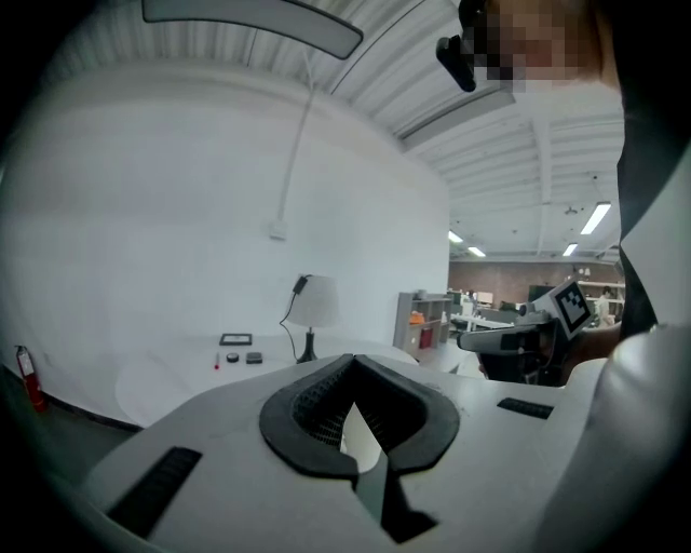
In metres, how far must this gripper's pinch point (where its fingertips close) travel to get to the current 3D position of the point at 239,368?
0.63

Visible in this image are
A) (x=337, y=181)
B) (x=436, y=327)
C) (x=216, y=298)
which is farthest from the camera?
(x=436, y=327)

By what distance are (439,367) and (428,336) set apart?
0.46 metres

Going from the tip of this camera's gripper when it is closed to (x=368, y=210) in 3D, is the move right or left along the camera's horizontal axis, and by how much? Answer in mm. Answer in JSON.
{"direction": "right", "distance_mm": 133}

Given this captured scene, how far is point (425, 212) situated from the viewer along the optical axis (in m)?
1.61

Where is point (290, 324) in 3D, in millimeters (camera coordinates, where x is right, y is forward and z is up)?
(-341, 894, -281)

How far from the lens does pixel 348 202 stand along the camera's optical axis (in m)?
1.06

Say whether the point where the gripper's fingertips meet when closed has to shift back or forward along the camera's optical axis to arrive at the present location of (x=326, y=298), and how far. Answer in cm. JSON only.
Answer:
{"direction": "forward", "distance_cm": 46.2}

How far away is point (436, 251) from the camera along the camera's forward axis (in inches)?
69.16

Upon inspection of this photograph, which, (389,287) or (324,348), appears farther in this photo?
(389,287)

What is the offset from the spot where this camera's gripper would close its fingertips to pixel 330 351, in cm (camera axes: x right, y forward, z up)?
(-10.3, 66.5, -32.7)

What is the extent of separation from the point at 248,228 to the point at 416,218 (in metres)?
1.44

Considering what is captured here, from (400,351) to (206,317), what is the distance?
1.03m

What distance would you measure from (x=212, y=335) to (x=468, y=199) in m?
3.43

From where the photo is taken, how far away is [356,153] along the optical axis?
1078 mm

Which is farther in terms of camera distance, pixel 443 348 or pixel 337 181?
pixel 443 348

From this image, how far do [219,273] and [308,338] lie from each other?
0.54m

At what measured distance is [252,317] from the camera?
777 mm

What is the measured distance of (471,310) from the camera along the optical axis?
331.8 cm

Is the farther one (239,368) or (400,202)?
(400,202)

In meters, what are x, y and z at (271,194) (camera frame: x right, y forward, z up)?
(-0.428, 0.788, 0.445)

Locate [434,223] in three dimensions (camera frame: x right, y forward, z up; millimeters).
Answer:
(977, 1714, 615)

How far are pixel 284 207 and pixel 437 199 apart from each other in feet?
5.97

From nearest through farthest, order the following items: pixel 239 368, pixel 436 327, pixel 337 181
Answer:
pixel 239 368 → pixel 337 181 → pixel 436 327

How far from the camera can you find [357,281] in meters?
1.15

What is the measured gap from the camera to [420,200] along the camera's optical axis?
5.073 ft

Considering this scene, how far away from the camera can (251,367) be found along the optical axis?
511 millimetres
